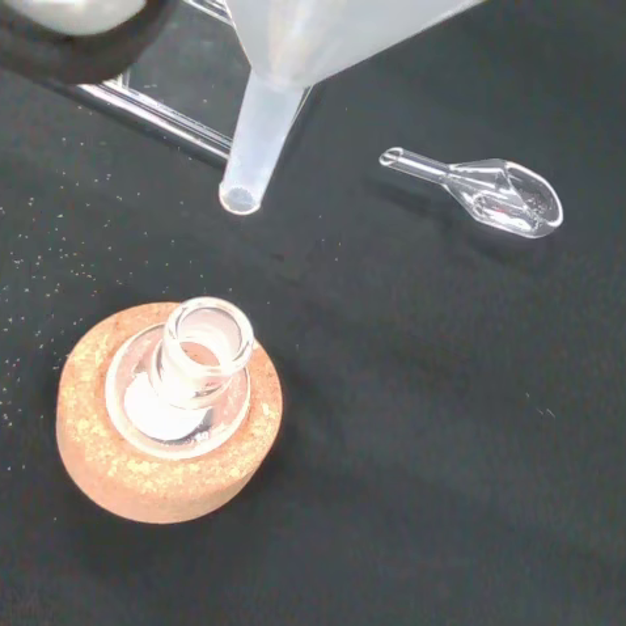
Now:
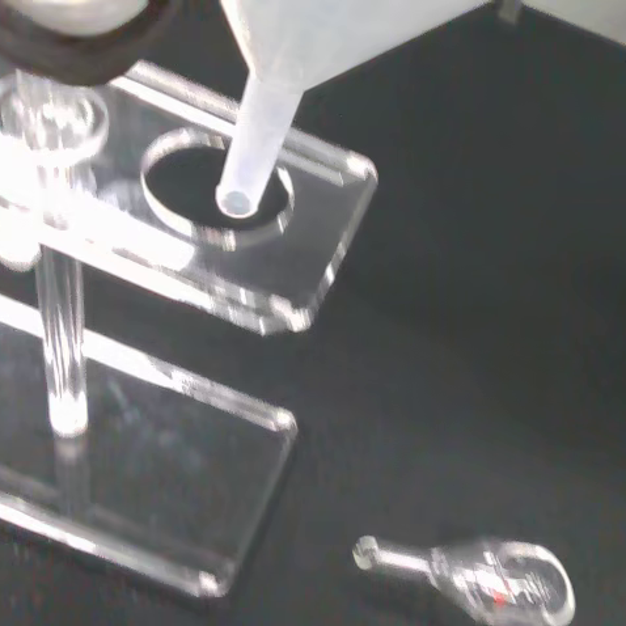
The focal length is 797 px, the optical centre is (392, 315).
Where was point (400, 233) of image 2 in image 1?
out of view
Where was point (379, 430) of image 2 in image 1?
[396, 77]
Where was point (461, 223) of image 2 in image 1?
out of view
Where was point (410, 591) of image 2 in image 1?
[426, 193]
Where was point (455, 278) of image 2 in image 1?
out of view
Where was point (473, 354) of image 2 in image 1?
[478, 35]
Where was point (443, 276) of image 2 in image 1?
out of view
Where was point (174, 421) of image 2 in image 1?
[214, 34]
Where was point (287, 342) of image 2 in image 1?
out of view
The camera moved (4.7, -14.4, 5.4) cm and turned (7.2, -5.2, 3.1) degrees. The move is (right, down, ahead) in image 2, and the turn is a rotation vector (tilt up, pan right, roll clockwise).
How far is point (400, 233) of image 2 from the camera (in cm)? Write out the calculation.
In image 1: out of view, so can't triangulate
Depth ≈ 53.1 cm
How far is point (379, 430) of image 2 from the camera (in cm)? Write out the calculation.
In image 1: (396, 77)
Lens distortion: small
Corrected for the turn = (396, 77) rotated by (-7.2, 5.2, -3.1) degrees = (458, 180)
Parallax in y = 180 - 430 = -250 px
Pixels from centre = 180 - 315 = -135 px
Depth = (focal length · move down - pixels from centre · move ahead) / parallax = (797 · (-14.4) - (-135) · 5.4) / (-250) = (-11476.8 - (-729)) / (-250) = -10747.8 / (-250) = 43.0 cm
